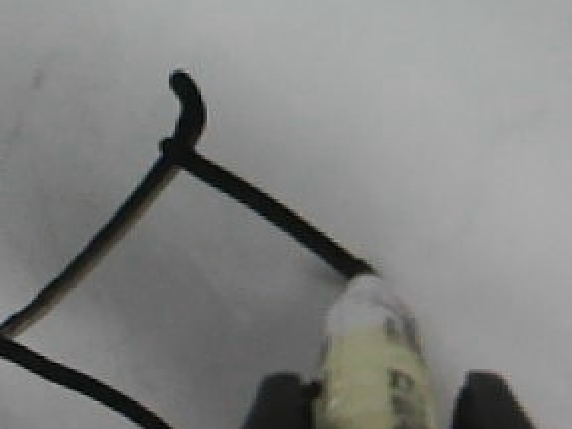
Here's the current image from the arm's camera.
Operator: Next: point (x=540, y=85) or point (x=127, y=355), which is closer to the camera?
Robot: Should be point (x=540, y=85).
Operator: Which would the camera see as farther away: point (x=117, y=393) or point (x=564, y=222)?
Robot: That would be point (x=117, y=393).
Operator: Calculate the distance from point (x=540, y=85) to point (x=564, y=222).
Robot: roughly 24 millimetres
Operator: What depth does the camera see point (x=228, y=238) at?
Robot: 194 millimetres.
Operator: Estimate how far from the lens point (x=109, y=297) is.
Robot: Roughly 207 millimetres from the viewpoint.
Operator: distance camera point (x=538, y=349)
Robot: 176 millimetres or so.
